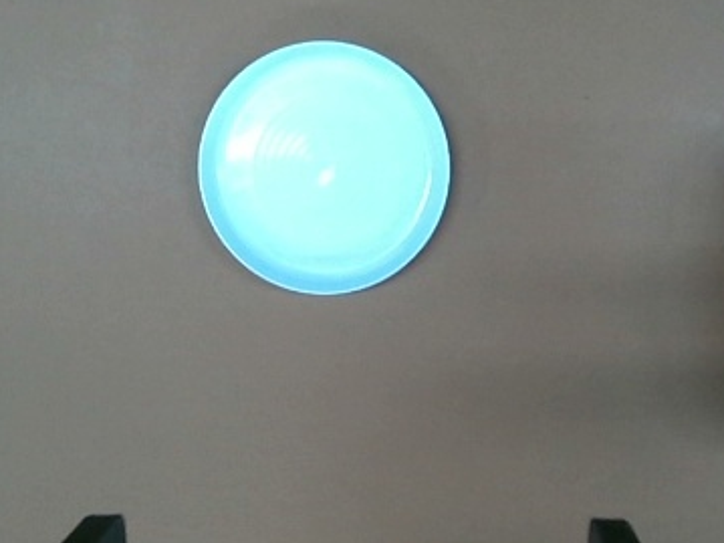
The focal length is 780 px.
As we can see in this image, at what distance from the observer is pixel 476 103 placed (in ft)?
1.927

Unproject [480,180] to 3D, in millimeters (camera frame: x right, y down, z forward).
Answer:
(91, -69, 593)

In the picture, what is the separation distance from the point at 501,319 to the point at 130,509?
1.074 feet

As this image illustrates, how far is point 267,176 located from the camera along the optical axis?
590 millimetres

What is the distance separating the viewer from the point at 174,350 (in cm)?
61.3

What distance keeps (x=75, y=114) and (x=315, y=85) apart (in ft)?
0.599

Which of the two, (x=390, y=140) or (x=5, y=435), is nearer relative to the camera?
(x=390, y=140)

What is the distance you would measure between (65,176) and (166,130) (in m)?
0.085

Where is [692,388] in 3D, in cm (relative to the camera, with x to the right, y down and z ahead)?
(26.1, 9.2, 60.2)

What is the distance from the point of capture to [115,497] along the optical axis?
2.050 feet

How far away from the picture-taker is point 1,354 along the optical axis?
617 mm

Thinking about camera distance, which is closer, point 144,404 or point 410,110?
point 410,110

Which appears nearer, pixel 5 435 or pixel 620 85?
pixel 620 85

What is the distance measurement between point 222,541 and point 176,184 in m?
0.282

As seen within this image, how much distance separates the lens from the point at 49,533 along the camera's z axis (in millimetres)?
629

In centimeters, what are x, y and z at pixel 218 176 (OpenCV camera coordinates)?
(-10.6, -7.1, 58.9)

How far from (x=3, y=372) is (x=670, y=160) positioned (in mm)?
540

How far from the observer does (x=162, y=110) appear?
0.596 metres

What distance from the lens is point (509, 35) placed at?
582 millimetres

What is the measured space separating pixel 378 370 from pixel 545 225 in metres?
0.171

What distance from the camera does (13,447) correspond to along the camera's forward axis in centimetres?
62.4
